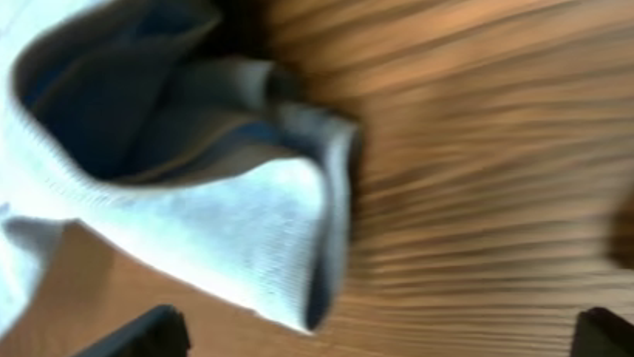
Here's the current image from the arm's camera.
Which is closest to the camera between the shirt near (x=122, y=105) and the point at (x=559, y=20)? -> Checking the shirt near (x=122, y=105) against the point at (x=559, y=20), the one with less depth is the point at (x=559, y=20).
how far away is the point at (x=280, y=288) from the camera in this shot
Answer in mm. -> In camera coordinates, the point at (x=280, y=288) has a depth of 130mm.
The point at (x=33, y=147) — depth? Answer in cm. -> The distance from the camera to the point at (x=33, y=147) is 12.5cm.
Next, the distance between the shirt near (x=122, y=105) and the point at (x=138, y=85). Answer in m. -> Going straight from the shirt near (x=122, y=105) to the point at (x=138, y=85) covers 0.006m.
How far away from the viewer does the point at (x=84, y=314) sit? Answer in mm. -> The point at (x=84, y=314) is at a depth of 330mm.
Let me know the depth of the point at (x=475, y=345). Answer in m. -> The z-distance from the camera to the point at (x=475, y=345) is 0.135m.
